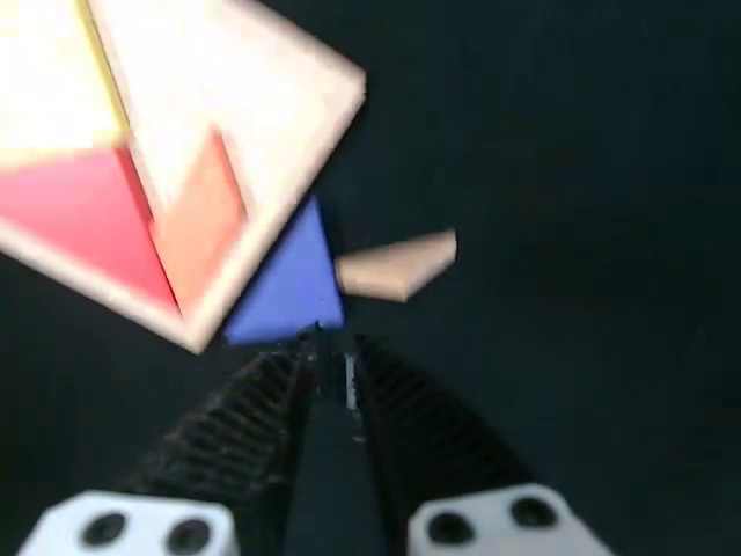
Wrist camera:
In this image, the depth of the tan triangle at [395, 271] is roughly 201 mm.
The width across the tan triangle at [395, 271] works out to 23 mm.
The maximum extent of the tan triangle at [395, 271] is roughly 45 mm.
